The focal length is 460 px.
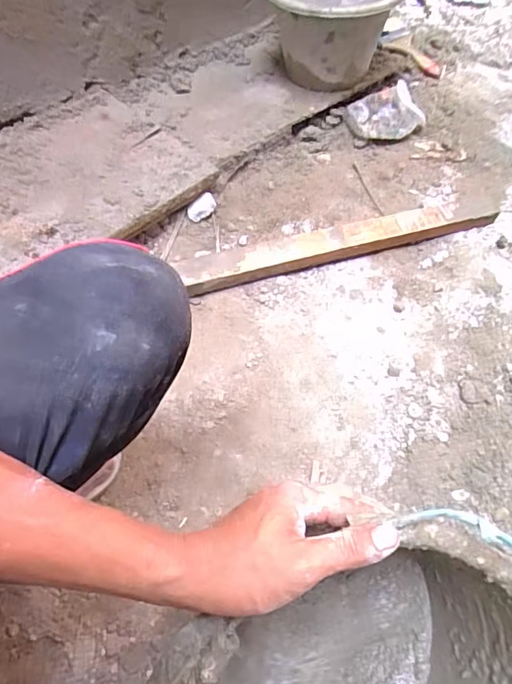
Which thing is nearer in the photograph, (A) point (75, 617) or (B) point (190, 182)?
(A) point (75, 617)

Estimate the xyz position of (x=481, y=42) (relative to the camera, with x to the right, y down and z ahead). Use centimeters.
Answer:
(48.9, -64.9, 99.4)

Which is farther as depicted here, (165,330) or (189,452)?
(189,452)

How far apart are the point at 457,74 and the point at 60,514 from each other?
106.4cm

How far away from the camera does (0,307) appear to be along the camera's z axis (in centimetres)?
29.7

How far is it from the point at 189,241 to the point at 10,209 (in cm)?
28.0

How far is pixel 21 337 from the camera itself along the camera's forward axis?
0.947ft

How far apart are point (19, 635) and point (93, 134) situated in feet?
2.488

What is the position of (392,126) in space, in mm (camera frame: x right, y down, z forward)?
(255, -403, 856)

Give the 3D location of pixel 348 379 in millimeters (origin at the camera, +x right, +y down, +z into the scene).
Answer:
(130, 53, 646)

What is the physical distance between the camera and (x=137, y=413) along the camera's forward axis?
0.332m

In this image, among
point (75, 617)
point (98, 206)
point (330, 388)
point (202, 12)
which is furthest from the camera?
point (202, 12)

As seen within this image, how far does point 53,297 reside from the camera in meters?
0.290

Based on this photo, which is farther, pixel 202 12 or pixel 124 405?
pixel 202 12

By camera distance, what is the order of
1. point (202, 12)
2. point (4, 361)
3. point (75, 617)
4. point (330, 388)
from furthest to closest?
point (202, 12) → point (330, 388) → point (75, 617) → point (4, 361)

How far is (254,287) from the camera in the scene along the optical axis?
0.727 meters

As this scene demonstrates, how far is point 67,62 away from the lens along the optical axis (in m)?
0.828

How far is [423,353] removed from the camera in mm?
660

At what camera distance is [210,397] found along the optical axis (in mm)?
639

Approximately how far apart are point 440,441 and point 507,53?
908mm

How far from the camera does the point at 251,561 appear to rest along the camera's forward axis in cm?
26.9

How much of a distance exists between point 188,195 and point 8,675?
2.193 ft

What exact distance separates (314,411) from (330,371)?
62 mm
